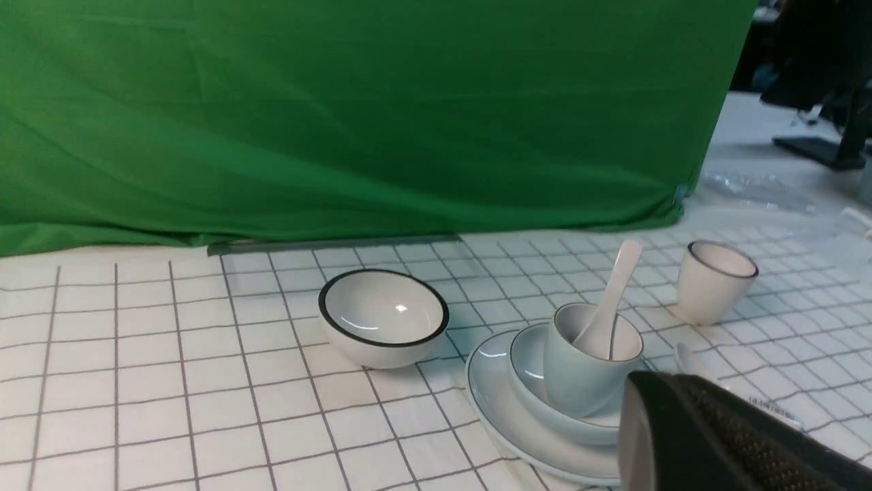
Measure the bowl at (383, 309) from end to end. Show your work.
True size ≈ 10.7 cm
Opposite edges: (321, 318), (448, 318)
Apparent size = 448 - 321 = 127 px
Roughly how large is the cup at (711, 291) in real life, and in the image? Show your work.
True size ≈ 9.6 cm
Opposite edges: (699, 325), (728, 245)
Apparent size = √((728 - 699)² + (325 - 245)²) = 85 px
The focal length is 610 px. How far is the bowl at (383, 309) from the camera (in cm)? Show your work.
Depth = focal length × true size / apparent size = 610 × 10.7 / 127 = 51.4 cm
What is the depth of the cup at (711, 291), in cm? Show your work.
Depth = focal length × true size / apparent size = 610 × 9.6 / 85 = 68.9 cm
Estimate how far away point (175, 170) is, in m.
0.608
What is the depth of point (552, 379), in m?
0.497
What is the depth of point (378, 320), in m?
0.553
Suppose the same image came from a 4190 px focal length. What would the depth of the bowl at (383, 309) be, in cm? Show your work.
Depth = focal length × true size / apparent size = 4190 × 10.7 / 127 = 353.0 cm
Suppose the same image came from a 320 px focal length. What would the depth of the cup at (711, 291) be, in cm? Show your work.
Depth = focal length × true size / apparent size = 320 × 9.6 / 85 = 36.1 cm
